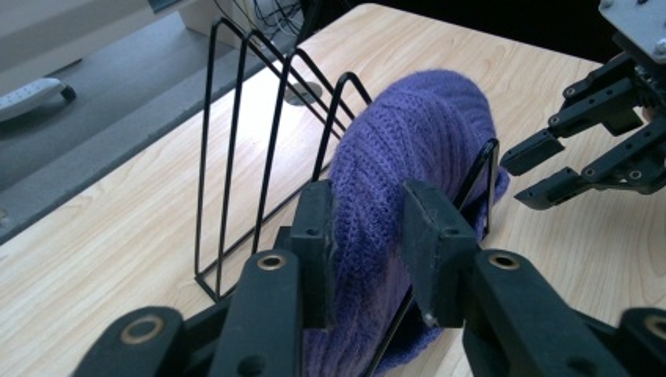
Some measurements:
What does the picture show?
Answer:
Robot grippers are around a purple knitted item in a black wire rack on a light wood-look table.
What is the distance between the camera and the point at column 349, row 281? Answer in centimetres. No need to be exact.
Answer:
About 9cm
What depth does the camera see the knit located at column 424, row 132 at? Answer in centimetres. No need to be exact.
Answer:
About 11cm
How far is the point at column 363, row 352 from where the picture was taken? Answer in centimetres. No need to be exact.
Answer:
About 11cm
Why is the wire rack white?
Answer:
It isn't white; it's black.
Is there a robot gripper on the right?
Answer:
Yes, a black gripper is visible on the right side.
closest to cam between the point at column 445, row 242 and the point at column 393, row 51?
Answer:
The point at column 445, row 242
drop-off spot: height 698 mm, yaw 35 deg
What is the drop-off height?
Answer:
698 mm
